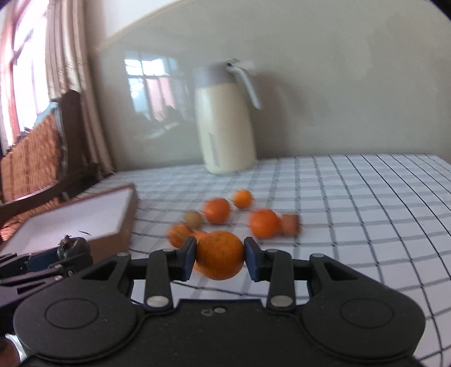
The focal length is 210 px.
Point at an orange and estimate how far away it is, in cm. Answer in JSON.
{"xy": [220, 253], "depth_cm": 12.0}
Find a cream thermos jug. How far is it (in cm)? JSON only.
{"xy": [226, 137], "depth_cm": 47.3}
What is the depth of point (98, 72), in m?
0.66
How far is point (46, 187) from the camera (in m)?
0.54
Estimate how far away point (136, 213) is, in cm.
38.9
